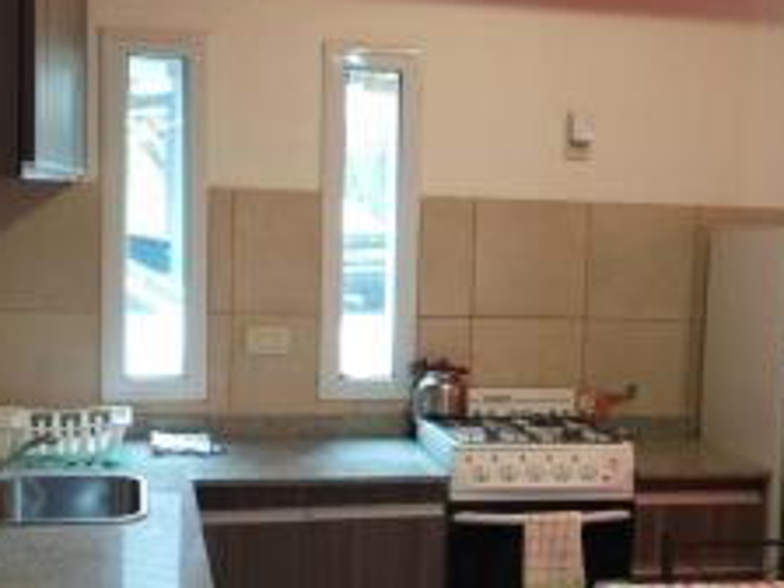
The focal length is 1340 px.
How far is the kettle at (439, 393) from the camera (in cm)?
406.2
